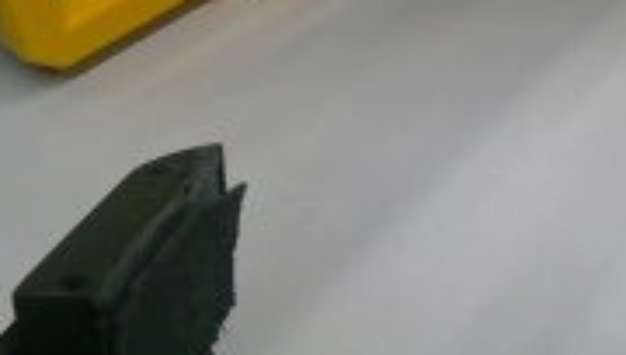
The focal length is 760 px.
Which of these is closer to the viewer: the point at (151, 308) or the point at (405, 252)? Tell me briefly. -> The point at (151, 308) is closest.
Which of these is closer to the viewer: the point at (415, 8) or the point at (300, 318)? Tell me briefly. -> The point at (300, 318) is closest.
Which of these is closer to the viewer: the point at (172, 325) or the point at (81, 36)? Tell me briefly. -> The point at (172, 325) is closest.
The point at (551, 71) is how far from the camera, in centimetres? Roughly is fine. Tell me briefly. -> Maybe 27 cm.
